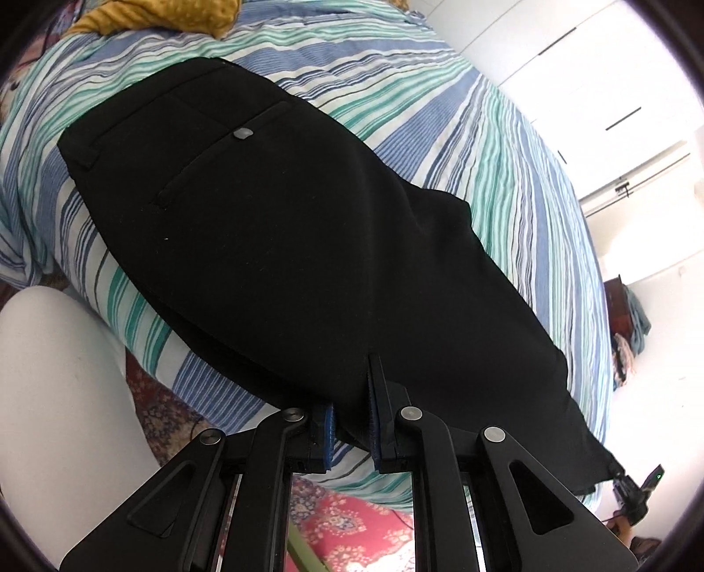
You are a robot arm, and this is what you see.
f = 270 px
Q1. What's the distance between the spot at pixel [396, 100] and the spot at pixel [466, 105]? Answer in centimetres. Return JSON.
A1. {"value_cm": 34.0}

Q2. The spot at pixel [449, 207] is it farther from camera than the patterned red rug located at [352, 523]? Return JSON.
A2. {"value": false}

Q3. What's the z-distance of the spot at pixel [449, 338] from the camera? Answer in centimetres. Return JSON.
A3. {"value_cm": 20.4}

